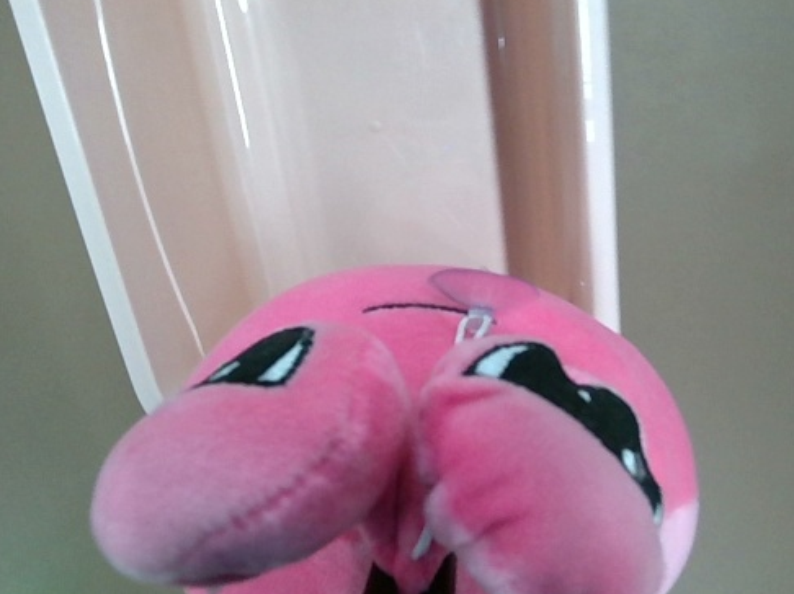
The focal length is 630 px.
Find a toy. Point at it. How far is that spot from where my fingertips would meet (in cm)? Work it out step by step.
Where the fingertips would meet: at (420, 586), depth ≈ 16.4 cm
Toy: at (397, 418), depth ≈ 12.2 cm
Ahead = object depth - fingertip depth = 12.2 - 16.4 = -4.2 cm
Right of the fingertips ≈ -0.1 cm
Down from the fingertips ≈ -4.8 cm
Straight-line distance = sqrt(ahead^2 + right^2 + down^2) = sqrt((-4.2)^2 + (-0.1)^2 + (-4.8)^2) = 6.4 cm
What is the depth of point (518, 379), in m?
0.122
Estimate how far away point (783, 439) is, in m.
0.472
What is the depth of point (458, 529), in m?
0.109
